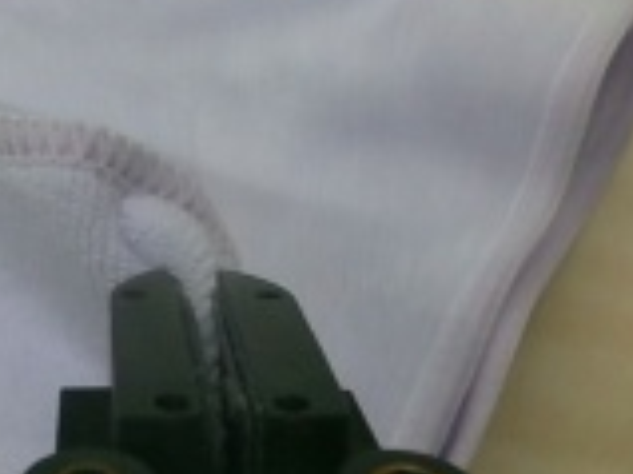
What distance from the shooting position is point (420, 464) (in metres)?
0.075

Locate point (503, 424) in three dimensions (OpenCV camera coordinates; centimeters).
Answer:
(3.0, 3.1, 15.2)

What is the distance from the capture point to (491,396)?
135mm

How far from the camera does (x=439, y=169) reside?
0.500ft

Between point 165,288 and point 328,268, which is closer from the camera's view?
point 165,288

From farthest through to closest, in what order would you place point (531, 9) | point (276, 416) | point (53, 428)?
point (531, 9) > point (53, 428) > point (276, 416)

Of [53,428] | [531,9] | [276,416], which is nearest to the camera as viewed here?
[276,416]

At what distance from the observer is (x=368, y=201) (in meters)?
0.154

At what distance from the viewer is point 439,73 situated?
0.159 meters

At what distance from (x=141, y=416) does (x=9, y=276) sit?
0.245 feet

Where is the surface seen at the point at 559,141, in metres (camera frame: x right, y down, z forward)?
(0.035, -0.014, 0.144)

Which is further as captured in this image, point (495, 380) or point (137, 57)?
point (137, 57)

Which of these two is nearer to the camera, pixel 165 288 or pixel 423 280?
pixel 165 288

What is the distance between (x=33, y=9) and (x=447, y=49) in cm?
9.2

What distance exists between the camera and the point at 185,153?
16.8cm

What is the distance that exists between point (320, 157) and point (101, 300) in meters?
0.056

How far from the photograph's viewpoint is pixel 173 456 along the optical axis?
0.241 ft

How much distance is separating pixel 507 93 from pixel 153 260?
6.5cm

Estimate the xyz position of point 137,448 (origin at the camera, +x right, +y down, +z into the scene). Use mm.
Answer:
(-15, 18, 73)

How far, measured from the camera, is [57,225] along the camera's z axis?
13.2 centimetres

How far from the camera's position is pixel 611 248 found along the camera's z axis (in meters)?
0.175

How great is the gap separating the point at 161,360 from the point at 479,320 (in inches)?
2.43

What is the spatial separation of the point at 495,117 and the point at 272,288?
6.6 cm
